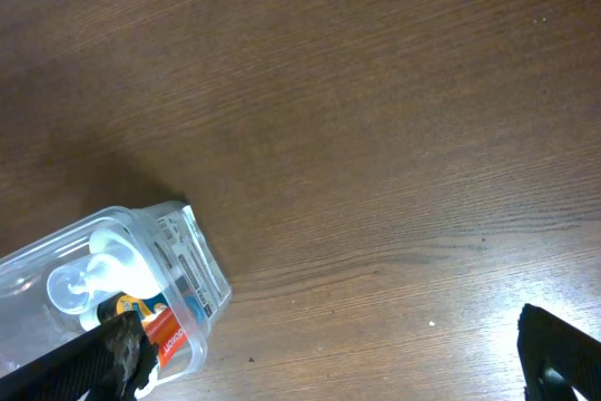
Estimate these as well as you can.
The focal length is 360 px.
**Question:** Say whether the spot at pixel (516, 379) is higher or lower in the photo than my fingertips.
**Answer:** lower

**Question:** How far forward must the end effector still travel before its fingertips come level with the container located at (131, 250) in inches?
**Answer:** 5

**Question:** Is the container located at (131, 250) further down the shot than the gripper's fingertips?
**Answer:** no

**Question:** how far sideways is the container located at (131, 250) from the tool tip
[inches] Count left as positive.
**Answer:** +5

